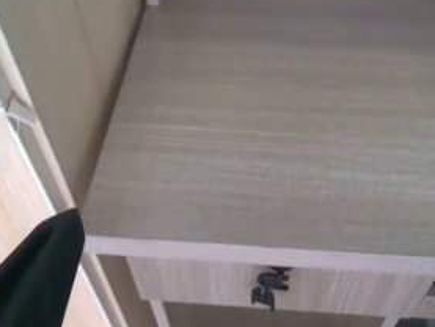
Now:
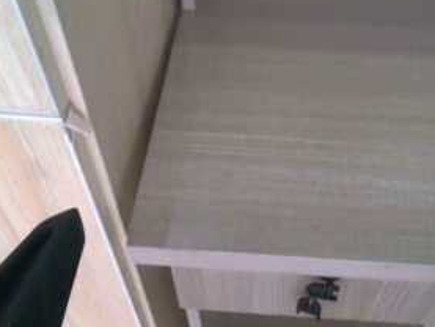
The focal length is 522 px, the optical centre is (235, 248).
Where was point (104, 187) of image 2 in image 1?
[56, 177]
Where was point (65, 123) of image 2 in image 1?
[7, 112]
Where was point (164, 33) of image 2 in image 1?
[126, 28]
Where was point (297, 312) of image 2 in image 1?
[252, 302]
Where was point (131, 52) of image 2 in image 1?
[85, 45]
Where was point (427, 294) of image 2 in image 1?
[380, 285]
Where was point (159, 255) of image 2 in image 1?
[114, 244]
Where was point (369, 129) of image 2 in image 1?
[324, 122]
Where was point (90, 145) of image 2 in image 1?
[37, 134]
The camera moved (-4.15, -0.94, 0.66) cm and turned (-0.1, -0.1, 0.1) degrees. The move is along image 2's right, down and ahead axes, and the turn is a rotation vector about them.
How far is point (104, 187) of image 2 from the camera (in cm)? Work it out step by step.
Match in image 1: (56, 177)
Lens distortion: small
Corrected for the turn = (56, 177) rotated by (0.1, 0.1, -0.1) degrees = (57, 176)
Parallax in x = 57 - 104 = -47 px
Pixels from centre = 57 - 235 = -178 px
Depth = (focal length * move right - pixels from centre * move ahead) / parallax = (522 * (-4.15) - (-178) * 0.66) / (-47) = (-2166.3 - (-117.48)) / (-47) = -2048.82 / (-47) = 43.6 cm
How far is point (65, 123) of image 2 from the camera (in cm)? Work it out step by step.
Match in image 1: (7, 112)
Lens distortion: small
Corrected for the turn = (7, 112) rotated by (0.1, 0.1, -0.1) degrees = (8, 112)
Parallax in x = 8 - 65 = -57 px
Pixels from centre = 8 - 235 = -227 px
Depth = (focal length * move right - pixels from centre * move ahead) / parallax = (522 * (-4.15) - (-227) * 0.66) / (-57) = (-2166.3 - (-149.82)) / (-57) = -2016.48 / (-57) = 35.4 cm
